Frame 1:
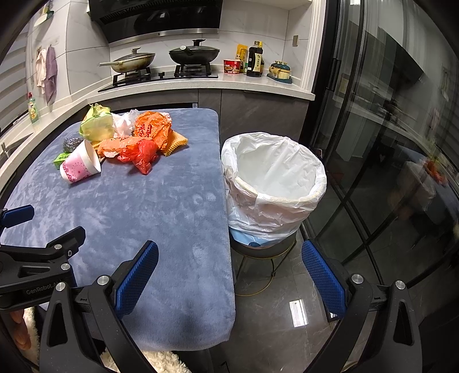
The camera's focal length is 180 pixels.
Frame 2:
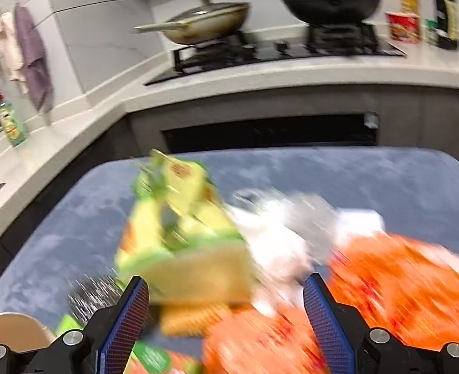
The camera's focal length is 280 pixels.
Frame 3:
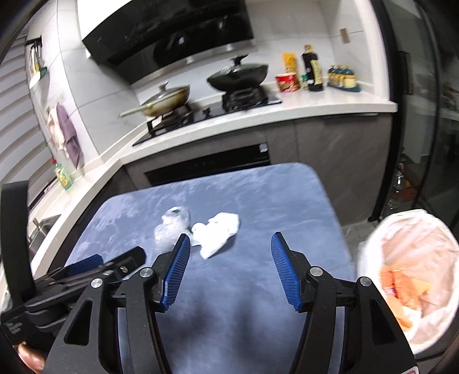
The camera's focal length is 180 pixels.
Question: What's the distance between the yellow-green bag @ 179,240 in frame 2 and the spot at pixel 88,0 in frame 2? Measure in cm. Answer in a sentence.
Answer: In the real scene, the yellow-green bag @ 179,240 in frame 2 and the spot at pixel 88,0 in frame 2 are separated by 99.6 centimetres, point to point.

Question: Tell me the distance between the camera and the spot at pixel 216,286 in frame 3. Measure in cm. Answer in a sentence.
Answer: Seen from the camera, the spot at pixel 216,286 in frame 3 lies at a depth of 22.8 centimetres.

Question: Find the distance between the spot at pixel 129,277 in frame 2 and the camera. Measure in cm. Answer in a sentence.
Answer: The scene depth at the spot at pixel 129,277 in frame 2 is 17.8 centimetres.

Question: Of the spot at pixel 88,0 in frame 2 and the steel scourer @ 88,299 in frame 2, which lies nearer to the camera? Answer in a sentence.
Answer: Between the spot at pixel 88,0 in frame 2 and the steel scourer @ 88,299 in frame 2, the one that comes first in depth is the steel scourer @ 88,299 in frame 2.

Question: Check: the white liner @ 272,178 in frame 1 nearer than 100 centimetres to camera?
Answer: Yes.

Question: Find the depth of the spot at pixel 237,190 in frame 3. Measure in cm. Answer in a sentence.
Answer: Along the camera's viewing axis, the spot at pixel 237,190 in frame 3 is 38.7 centimetres out.

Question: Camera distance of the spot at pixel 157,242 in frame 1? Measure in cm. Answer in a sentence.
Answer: From the look of it, the spot at pixel 157,242 in frame 1 is 22.9 centimetres from the camera.

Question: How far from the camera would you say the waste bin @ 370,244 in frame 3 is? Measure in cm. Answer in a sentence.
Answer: The picture puts the waste bin @ 370,244 in frame 3 at a depth of 19.2 centimetres.

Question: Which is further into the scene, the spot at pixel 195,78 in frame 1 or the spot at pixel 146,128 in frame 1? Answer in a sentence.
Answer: Of the spot at pixel 195,78 in frame 1 and the spot at pixel 146,128 in frame 1, the more remote from the camera is the spot at pixel 195,78 in frame 1.

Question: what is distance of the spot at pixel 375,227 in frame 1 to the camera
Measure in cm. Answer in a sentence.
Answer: The scene depth at the spot at pixel 375,227 in frame 1 is 54.4 centimetres.

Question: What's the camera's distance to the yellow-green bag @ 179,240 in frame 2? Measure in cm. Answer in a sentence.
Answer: The yellow-green bag @ 179,240 in frame 2 sits 17.6 centimetres from the camera.

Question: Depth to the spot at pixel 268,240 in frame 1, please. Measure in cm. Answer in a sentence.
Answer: The spot at pixel 268,240 in frame 1 sits 38.6 centimetres from the camera.

